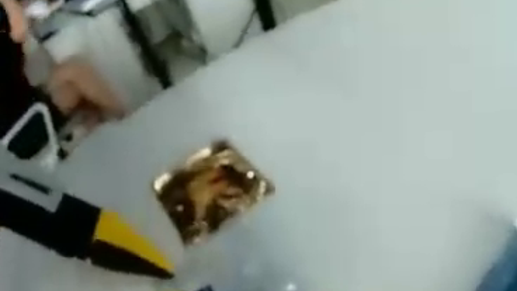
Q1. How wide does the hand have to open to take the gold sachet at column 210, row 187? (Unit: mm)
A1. 61

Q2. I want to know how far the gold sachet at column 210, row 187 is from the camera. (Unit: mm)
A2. 186

